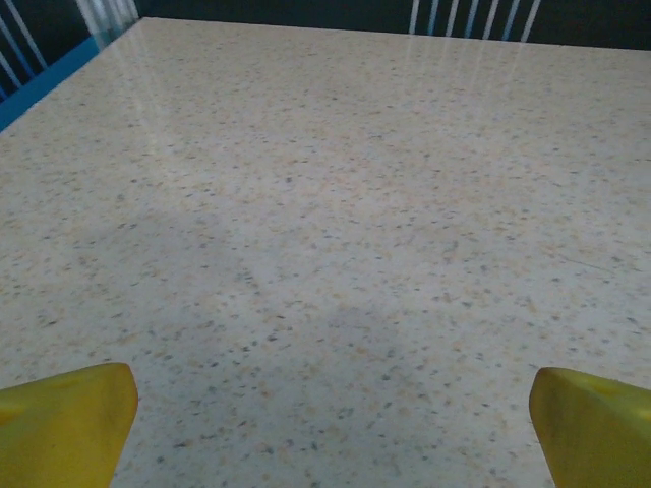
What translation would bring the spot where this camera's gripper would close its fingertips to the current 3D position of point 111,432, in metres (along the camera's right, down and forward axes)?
(-0.048, 0.007, -0.007)

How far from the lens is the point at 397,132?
288 mm

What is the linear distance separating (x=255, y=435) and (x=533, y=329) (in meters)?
0.133

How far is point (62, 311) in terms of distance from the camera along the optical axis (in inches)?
7.58

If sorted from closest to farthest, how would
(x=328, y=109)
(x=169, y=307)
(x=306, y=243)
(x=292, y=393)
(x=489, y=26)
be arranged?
(x=292, y=393)
(x=169, y=307)
(x=306, y=243)
(x=328, y=109)
(x=489, y=26)

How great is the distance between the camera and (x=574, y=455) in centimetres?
7.8

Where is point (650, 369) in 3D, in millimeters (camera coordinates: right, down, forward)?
(143, 55, 172)

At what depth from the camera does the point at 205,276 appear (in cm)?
20.7

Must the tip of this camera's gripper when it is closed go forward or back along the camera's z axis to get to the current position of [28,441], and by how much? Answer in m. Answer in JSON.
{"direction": "back", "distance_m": 0.029}

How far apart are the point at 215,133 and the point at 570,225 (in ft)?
0.789

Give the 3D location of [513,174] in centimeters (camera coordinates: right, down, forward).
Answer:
(12.2, -4.5, 25.6)

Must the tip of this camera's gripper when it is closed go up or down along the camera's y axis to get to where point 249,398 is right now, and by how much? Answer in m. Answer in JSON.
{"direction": "down", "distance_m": 0.030}

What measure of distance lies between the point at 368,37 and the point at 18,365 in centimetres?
39.2

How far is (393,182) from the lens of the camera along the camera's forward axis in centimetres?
25.1

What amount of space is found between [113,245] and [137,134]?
0.357 feet

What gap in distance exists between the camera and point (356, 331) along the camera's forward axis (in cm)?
18.5

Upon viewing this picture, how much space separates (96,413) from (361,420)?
0.106 meters

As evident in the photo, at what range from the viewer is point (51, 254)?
216 mm

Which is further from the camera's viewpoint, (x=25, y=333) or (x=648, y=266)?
(x=648, y=266)

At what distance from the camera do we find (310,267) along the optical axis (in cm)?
21.0

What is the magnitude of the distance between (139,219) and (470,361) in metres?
0.195

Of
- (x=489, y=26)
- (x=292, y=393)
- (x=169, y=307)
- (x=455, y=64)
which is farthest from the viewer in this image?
(x=489, y=26)

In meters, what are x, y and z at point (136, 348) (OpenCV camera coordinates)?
(-0.086, 0.048, 0.180)

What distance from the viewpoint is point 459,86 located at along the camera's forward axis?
334 mm

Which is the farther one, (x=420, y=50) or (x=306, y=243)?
(x=420, y=50)

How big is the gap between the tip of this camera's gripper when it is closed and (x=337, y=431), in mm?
74
